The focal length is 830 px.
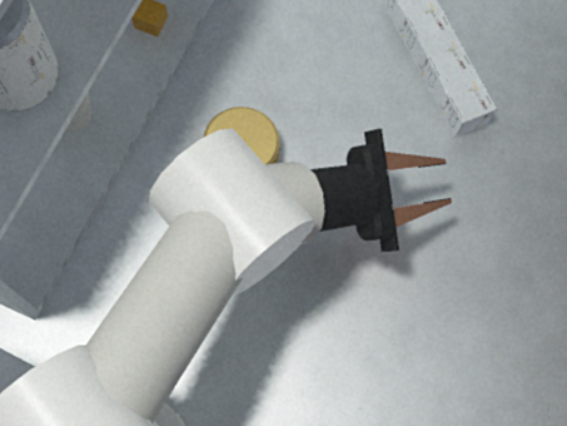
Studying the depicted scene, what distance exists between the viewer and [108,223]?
914 mm

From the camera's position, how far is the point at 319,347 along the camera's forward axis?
0.881 m

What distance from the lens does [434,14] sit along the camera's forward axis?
964mm

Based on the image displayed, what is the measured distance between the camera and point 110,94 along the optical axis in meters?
0.950

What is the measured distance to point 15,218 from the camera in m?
0.901

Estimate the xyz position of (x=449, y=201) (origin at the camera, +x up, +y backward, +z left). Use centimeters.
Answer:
(1.2, -84.8, -17.1)

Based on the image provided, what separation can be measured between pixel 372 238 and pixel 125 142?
31.9cm

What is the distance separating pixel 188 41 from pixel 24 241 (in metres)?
0.297

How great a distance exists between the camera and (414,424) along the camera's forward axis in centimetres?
86.0

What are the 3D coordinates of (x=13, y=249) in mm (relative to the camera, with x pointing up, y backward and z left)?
(-40, -890, 289)

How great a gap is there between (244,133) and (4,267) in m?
0.294

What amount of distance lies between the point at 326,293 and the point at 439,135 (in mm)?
232

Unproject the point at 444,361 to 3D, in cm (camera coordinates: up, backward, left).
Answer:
(-15.9, -88.1, -17.3)

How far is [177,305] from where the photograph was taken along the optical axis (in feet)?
2.002

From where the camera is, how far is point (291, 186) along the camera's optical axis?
695mm

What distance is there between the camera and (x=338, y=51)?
99.1 centimetres
